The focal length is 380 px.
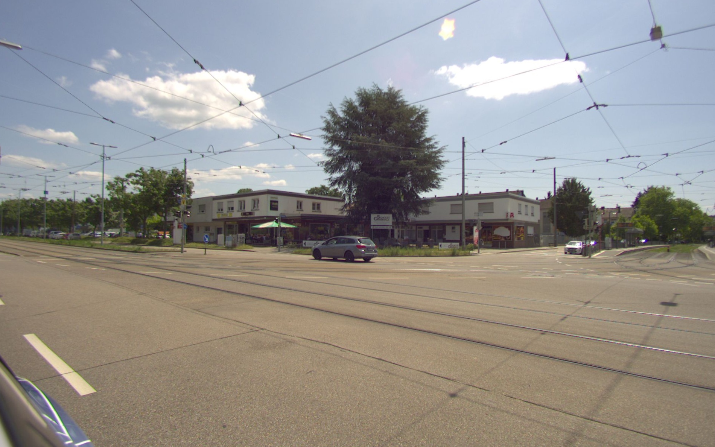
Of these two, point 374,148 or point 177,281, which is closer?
point 177,281

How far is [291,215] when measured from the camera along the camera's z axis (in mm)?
47599

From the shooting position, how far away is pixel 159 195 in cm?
5143

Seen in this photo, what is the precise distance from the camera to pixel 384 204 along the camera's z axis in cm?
4360

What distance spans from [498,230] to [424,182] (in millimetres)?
17053

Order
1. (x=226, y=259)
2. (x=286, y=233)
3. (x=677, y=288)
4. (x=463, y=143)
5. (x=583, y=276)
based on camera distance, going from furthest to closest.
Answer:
(x=286, y=233)
(x=463, y=143)
(x=226, y=259)
(x=583, y=276)
(x=677, y=288)

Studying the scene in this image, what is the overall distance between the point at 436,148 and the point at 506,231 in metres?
17.8

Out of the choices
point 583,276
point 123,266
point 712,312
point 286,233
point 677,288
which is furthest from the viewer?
point 286,233

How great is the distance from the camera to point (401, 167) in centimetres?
4195

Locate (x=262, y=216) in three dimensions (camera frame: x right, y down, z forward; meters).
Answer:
(-13.02, -0.92, 50.87)

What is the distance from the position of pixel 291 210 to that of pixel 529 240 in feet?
113

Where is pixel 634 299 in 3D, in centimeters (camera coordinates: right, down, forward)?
(620, 166, 852)

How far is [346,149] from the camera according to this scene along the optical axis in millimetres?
41851

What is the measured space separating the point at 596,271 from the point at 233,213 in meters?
45.5

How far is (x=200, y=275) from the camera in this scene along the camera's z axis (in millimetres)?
12092

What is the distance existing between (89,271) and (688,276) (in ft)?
70.8

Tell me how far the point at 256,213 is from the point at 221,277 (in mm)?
37560

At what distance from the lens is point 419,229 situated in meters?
59.9

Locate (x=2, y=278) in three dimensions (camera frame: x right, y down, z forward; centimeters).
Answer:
(-963, 147, 1001)

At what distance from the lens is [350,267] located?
616 inches

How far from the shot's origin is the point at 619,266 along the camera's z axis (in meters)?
18.4

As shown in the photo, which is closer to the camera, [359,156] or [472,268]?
[472,268]

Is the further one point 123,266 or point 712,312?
point 123,266
